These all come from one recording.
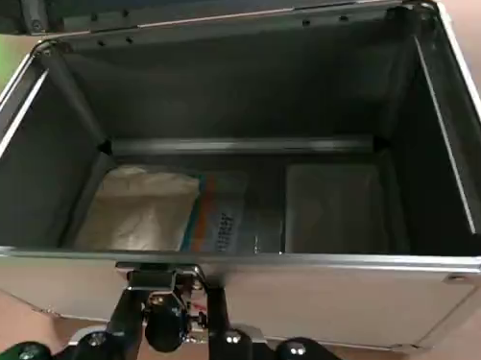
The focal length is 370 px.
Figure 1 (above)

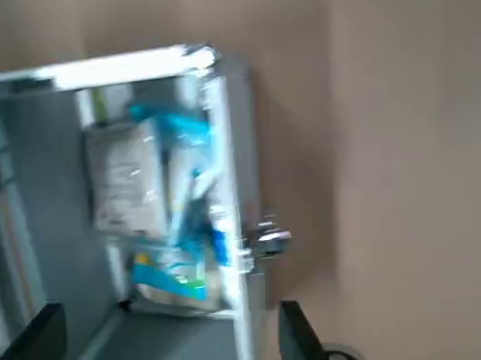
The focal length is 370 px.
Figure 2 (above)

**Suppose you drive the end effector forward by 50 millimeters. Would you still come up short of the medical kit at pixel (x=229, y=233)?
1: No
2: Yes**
2

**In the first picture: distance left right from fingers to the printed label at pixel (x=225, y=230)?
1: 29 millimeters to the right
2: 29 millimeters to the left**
1

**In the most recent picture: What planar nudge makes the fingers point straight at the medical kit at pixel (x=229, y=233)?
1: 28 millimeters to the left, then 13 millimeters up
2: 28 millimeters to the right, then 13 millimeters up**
2

